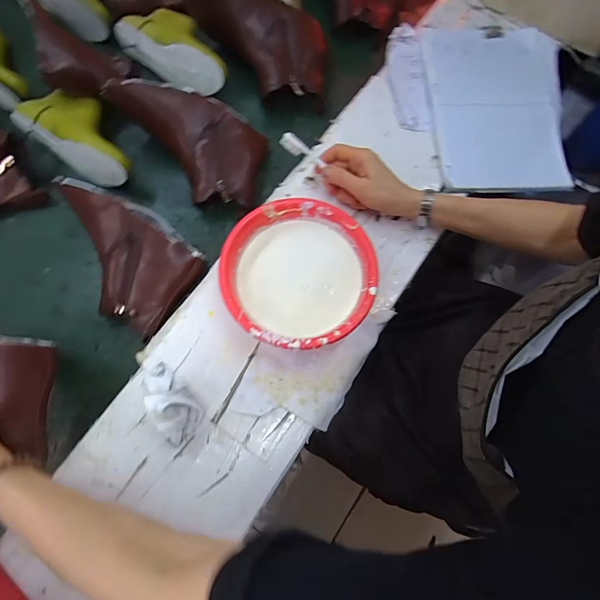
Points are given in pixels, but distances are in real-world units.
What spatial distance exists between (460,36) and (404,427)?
0.672 metres

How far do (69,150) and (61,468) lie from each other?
455 millimetres

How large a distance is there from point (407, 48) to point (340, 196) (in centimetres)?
32.7

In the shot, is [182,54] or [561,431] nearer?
[561,431]

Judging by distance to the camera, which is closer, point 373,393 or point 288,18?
point 373,393

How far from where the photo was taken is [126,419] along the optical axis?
443 millimetres

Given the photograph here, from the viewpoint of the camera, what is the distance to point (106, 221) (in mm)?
485

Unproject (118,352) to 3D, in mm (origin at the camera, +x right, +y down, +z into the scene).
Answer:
(-267, 77, 511)

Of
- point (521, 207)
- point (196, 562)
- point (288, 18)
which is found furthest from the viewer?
point (288, 18)

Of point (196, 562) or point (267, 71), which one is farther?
point (267, 71)

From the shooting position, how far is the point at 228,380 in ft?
1.510

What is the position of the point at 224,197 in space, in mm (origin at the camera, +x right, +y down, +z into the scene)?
(-112, -153, 519)

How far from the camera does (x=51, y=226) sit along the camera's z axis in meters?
0.550

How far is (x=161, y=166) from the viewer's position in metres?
0.586

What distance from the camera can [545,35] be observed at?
0.617 m

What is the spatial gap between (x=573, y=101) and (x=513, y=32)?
8.07 inches

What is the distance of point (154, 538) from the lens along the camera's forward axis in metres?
0.286

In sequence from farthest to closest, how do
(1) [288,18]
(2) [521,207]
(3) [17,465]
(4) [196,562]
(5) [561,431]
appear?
(1) [288,18], (2) [521,207], (3) [17,465], (5) [561,431], (4) [196,562]

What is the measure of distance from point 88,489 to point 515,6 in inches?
39.36

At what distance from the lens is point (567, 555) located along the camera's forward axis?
9.66 inches

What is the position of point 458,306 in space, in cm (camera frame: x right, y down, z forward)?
(24.5, 1.0, 53.5)

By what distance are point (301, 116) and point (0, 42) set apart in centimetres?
55.8

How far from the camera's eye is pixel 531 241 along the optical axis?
0.442 meters
